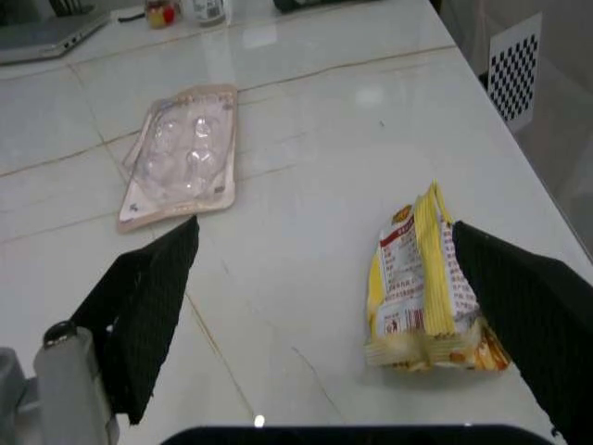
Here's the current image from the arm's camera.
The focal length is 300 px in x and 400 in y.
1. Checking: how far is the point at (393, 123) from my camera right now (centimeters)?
29.4
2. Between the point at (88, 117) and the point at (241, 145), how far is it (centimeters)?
24.4
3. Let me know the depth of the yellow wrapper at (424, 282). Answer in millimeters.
155
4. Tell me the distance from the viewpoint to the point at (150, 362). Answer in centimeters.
8.0
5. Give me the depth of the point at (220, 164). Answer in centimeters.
29.1
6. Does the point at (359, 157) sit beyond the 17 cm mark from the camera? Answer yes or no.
Yes.
